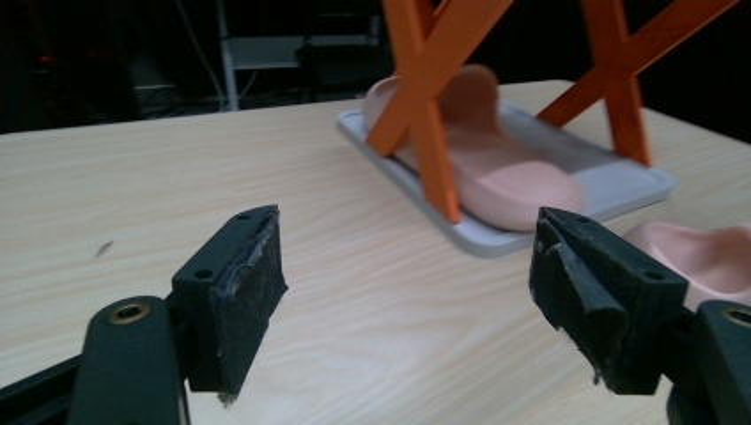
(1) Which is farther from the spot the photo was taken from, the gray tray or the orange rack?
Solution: the gray tray
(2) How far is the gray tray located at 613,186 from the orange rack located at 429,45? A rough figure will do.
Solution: 9 in
